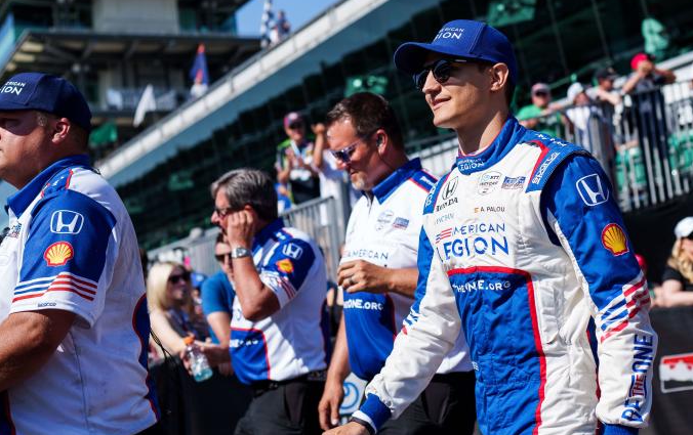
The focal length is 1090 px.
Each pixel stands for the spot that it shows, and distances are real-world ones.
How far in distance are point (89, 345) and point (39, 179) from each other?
1.81 ft

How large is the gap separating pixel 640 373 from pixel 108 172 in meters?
52.5

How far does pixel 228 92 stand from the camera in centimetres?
3978

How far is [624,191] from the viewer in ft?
41.8

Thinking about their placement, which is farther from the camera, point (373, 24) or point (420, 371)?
point (373, 24)

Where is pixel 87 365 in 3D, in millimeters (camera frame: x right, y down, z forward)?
(-777, 447, 3295)

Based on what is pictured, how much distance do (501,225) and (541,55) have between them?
18.3 m

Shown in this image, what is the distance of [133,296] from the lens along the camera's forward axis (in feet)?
11.4

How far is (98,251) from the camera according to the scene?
328 cm

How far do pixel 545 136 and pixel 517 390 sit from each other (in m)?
0.77

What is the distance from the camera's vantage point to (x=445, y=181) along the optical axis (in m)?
3.58

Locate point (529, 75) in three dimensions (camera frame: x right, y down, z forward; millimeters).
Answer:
(3607, -2810, 21307)

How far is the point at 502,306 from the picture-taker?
3.19 meters

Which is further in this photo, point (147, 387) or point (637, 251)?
point (637, 251)

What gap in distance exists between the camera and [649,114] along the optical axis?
42.5 feet

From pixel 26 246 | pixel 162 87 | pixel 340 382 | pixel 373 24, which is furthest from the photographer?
pixel 162 87

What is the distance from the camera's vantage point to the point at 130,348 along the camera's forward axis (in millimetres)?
3414

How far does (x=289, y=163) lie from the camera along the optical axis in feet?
44.9

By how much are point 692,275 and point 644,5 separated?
11381 mm

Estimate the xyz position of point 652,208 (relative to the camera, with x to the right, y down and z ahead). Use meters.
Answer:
(3.52, -0.11, 12.36)

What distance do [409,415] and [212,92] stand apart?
38149 mm

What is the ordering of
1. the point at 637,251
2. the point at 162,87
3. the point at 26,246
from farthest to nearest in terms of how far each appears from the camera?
the point at 162,87
the point at 637,251
the point at 26,246
